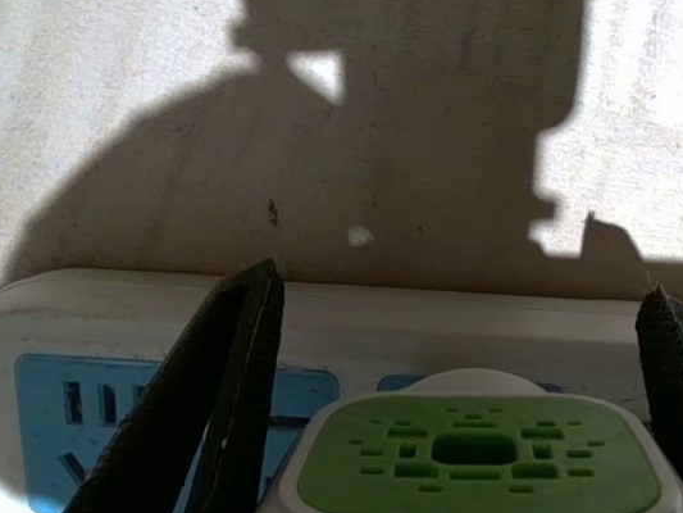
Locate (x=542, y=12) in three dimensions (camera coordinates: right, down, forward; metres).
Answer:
(0.043, -0.051, 0.176)

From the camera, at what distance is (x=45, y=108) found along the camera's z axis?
191 millimetres

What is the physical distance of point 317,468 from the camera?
0.271ft

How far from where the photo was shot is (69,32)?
0.187 meters

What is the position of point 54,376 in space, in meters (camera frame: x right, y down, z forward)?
(-0.056, 0.024, 0.165)

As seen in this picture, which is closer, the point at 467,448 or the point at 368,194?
the point at 467,448

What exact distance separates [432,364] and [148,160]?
8.2 centimetres

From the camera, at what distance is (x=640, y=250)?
0.612 feet

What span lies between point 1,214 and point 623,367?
14.2 cm

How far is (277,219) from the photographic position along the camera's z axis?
7.56 inches

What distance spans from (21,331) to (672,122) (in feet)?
0.467

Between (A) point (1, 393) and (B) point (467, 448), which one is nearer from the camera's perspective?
(B) point (467, 448)

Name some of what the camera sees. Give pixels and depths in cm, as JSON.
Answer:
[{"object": "power strip", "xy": [390, 314], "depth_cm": 16.2}]

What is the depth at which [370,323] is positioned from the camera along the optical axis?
0.521 ft

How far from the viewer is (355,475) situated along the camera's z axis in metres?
0.082

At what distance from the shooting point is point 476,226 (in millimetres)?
188

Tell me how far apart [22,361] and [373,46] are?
97mm

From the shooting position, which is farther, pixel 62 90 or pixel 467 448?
pixel 62 90
